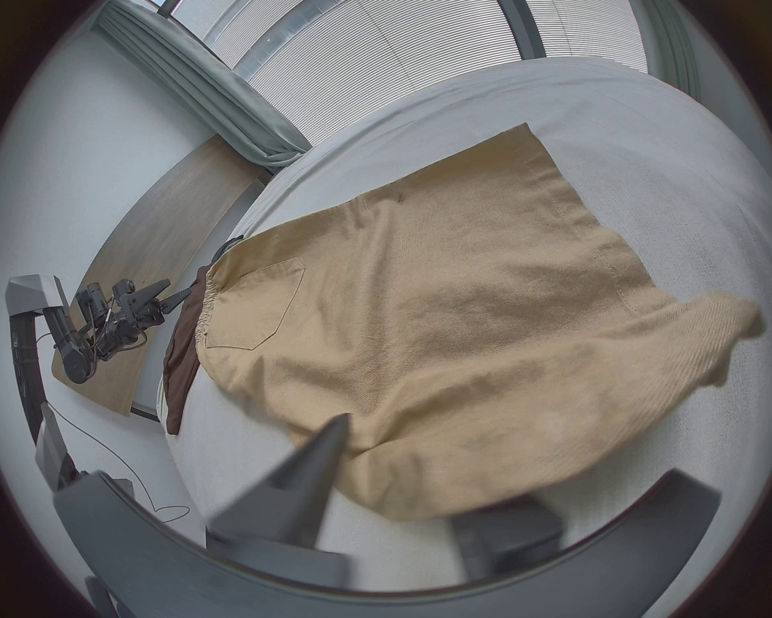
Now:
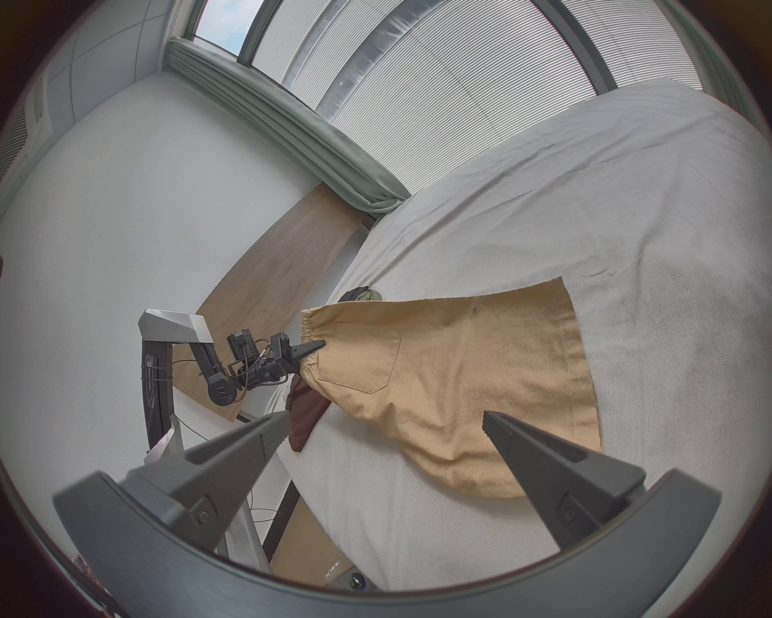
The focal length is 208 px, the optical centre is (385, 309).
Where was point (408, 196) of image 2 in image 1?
[309, 148]
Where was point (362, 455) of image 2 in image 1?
[213, 425]
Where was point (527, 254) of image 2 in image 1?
[397, 164]
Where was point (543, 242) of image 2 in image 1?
[417, 151]
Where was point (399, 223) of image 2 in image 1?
[292, 173]
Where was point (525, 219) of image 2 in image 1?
[405, 139]
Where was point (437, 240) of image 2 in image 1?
[316, 177]
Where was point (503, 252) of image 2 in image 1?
[373, 169]
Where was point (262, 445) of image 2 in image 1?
on the gripper
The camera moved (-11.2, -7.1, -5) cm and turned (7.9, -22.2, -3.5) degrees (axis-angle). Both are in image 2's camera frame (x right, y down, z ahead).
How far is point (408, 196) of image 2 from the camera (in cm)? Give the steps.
In image 1: (309, 148)
Lens distortion: too large to triangulate
Estimated depth ≈ 128.4 cm
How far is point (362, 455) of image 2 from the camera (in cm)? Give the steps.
In image 1: (213, 425)
Lens distortion: too large to triangulate
Estimated depth ≈ 30.8 cm
